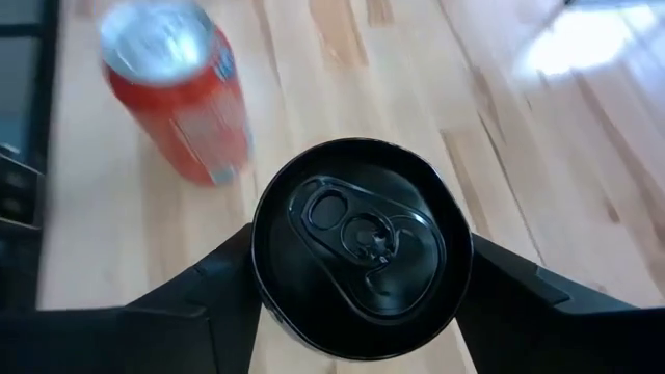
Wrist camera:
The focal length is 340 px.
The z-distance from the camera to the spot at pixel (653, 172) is 30.6 cm.
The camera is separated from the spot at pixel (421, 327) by 7.6 cm.
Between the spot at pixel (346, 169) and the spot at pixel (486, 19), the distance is 36.2 cm.
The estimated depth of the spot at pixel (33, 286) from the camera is 22.5 cm.
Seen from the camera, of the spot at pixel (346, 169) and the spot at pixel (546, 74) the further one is the spot at pixel (546, 74).
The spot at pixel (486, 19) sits 36.1 cm from the camera.
